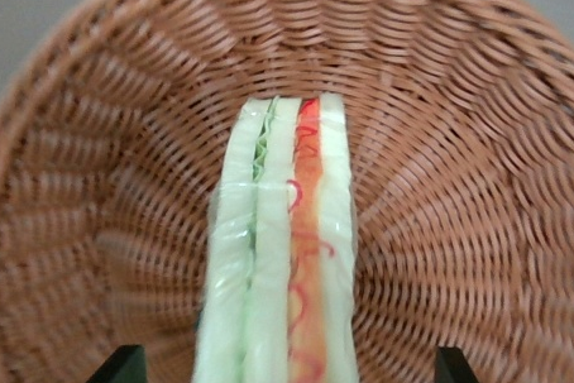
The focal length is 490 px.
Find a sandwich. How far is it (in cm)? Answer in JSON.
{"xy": [283, 267], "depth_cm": 15.8}
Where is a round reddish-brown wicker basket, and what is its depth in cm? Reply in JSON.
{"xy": [492, 178], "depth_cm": 24.2}
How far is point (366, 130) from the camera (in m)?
0.24
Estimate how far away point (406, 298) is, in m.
0.25
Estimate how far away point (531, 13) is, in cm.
18.9
